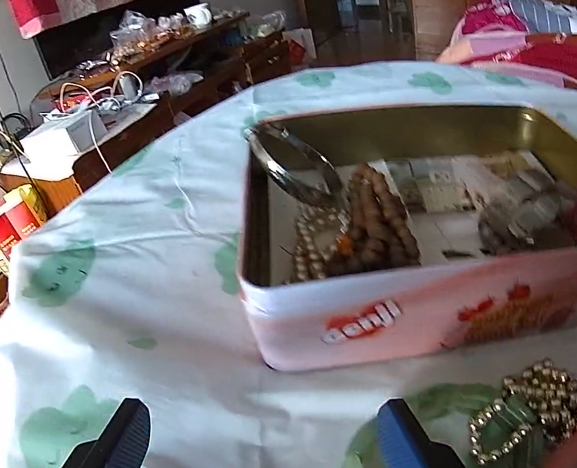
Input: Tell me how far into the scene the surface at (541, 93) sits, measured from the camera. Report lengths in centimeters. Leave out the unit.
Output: 34.5
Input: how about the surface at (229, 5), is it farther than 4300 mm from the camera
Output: no
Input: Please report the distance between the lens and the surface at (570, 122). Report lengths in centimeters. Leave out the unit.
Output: 29.7
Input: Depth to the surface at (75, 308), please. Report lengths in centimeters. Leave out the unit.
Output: 18.2
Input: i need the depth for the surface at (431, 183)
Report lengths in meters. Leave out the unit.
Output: 0.243
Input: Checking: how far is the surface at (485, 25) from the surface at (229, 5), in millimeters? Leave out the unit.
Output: 1545
